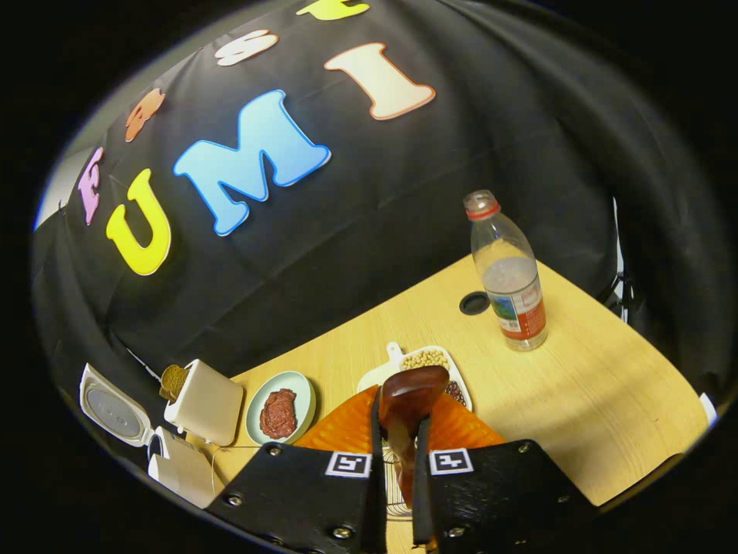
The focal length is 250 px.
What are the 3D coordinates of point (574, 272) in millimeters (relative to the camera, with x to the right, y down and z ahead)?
(525, -16, 475)

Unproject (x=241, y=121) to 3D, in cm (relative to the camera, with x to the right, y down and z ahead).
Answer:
(-32.9, -42.8, 43.3)

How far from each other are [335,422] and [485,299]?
0.344 metres

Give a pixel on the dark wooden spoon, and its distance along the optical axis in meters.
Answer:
[410, 388], 0.082 meters

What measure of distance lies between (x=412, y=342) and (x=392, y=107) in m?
0.568

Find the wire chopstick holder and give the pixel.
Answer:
(396, 492)

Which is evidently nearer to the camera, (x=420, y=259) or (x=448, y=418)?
(x=448, y=418)

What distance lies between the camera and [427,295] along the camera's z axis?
0.473m

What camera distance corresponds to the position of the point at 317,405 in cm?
38.8

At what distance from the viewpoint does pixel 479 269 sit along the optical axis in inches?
8.50

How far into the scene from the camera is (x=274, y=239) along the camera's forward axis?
56.9cm

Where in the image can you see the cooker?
[172,462]

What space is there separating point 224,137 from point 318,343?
63.3 cm

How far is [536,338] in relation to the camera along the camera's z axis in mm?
230

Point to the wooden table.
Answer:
[596,401]

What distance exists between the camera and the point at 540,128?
1.226ft

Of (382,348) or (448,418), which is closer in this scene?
(448,418)

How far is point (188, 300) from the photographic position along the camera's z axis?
61.3 centimetres

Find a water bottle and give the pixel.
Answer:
[512,277]

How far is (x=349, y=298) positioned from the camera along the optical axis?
2.124ft

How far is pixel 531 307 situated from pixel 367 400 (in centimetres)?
18.8
